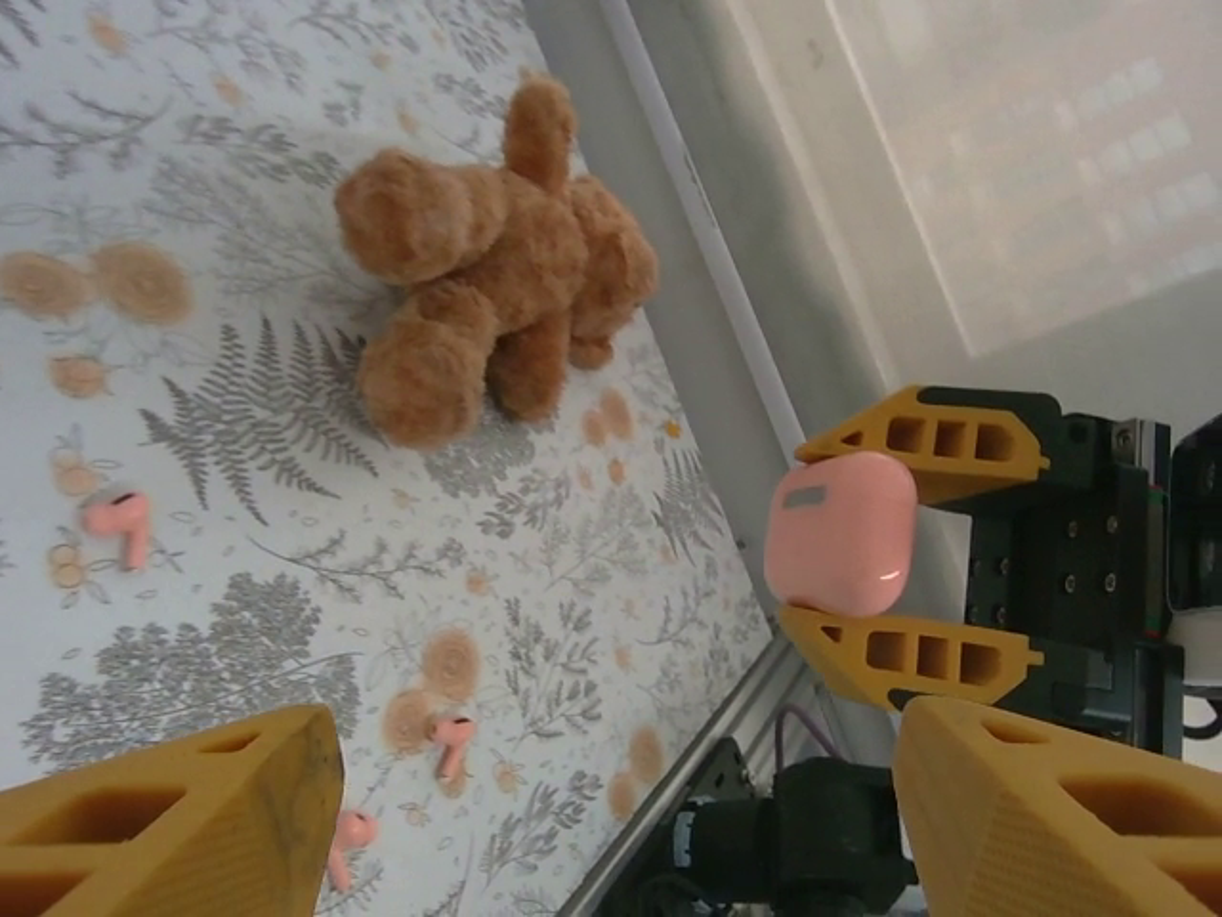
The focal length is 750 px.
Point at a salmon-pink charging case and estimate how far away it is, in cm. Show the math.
Pixel: (842, 520)
Endpoints: (831, 612), (850, 455)
Size in the image = sqrt((850 - 831)**2 + (612 - 455)**2) = 158 px
Actual size ~ 4.2 cm
Distance = focal length * actual size / size in the image = 750 * 4.2 / 158 = 19.9 cm
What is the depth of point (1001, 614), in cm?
24.1
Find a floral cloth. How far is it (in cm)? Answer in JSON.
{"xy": [541, 583], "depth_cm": 48.4}
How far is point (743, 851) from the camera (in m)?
0.458
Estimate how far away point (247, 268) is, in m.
0.380
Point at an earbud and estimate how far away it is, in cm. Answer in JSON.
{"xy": [125, 514], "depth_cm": 28.7}
